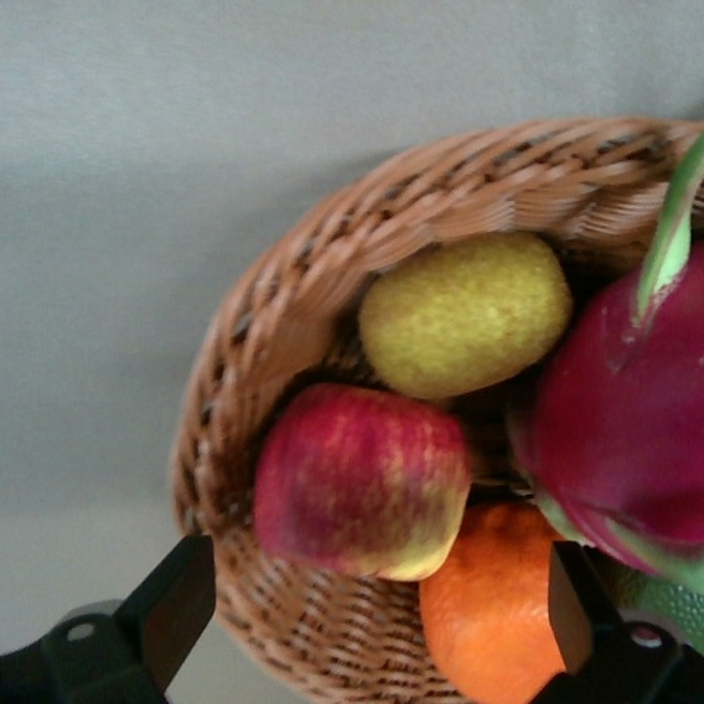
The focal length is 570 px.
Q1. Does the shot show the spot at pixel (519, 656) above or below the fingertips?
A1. Below.

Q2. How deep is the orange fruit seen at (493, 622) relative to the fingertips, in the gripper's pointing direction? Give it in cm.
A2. 2.8

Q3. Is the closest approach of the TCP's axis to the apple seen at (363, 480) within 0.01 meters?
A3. No.

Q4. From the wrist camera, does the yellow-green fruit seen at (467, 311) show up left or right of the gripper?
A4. right

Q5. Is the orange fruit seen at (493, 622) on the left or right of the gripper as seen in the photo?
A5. right

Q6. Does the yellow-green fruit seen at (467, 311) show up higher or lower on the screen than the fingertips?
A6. Higher.

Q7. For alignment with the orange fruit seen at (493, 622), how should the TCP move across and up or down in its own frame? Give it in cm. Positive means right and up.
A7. (3.6, -3.1)

